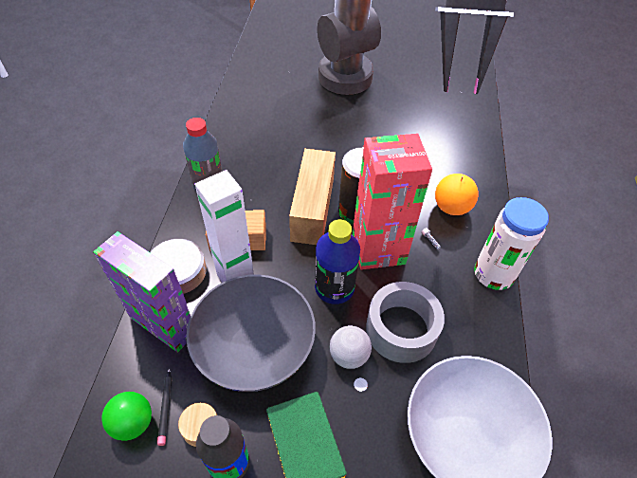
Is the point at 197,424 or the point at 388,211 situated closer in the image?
the point at 197,424

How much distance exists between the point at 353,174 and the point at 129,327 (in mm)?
391

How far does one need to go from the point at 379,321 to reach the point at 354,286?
0.080m

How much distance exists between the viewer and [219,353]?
2.311ft

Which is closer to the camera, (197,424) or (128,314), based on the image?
(197,424)

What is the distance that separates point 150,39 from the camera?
2.320 metres

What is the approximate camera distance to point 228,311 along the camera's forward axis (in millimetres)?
733

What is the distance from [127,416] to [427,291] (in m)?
0.421

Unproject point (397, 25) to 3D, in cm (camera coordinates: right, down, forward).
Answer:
(19.1, -51.6, 123.2)

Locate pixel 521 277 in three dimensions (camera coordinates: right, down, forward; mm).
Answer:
(639, 121, 1594)

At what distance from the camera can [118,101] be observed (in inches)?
80.92

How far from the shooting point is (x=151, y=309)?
2.082 ft

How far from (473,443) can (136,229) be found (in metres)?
1.325

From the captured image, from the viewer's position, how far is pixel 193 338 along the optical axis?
67.9 centimetres

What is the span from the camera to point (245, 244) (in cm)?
70.5

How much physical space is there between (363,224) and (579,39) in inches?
88.97

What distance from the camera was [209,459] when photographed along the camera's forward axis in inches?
21.23

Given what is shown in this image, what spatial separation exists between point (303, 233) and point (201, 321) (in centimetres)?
21.3

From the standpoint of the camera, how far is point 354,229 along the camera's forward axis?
0.811m

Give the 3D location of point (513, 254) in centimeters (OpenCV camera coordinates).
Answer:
(27.1, 2.2, 70.6)
